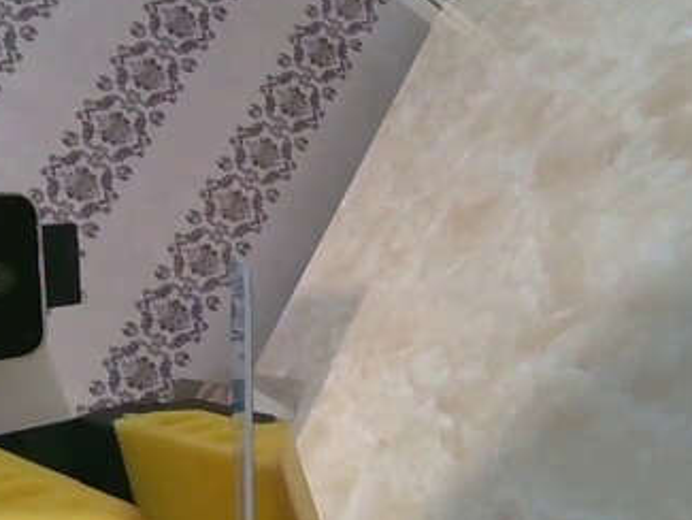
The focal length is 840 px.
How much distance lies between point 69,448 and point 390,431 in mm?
325

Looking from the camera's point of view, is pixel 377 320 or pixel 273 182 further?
pixel 273 182

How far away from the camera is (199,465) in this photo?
0.527 feet

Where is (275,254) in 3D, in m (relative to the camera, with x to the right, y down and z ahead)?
(-0.068, -0.005, 0.802)

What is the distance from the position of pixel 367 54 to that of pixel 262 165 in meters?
0.162

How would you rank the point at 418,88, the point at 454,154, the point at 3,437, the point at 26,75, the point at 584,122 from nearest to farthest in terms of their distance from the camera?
the point at 3,437 < the point at 584,122 < the point at 454,154 < the point at 26,75 < the point at 418,88

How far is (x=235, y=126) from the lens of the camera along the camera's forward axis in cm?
78.7

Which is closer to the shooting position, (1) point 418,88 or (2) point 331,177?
(1) point 418,88

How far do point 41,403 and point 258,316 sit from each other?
0.587 meters

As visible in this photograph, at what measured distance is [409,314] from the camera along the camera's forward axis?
55.9 cm

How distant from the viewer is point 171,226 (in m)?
0.756

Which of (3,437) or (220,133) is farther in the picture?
(220,133)

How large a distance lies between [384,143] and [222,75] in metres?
0.167

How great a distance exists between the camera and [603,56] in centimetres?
53.8

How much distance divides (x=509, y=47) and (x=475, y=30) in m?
0.078

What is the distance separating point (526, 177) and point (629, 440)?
21.5cm

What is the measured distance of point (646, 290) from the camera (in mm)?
400

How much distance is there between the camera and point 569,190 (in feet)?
1.605

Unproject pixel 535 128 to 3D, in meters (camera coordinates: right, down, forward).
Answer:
(0.120, -0.084, 0.558)

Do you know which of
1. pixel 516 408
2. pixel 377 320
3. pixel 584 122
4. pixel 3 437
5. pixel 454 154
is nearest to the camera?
pixel 3 437

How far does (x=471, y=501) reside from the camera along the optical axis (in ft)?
1.357

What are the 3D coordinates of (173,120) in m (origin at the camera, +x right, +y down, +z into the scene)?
(-0.159, -0.128, 0.760)

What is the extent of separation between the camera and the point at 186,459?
165 millimetres
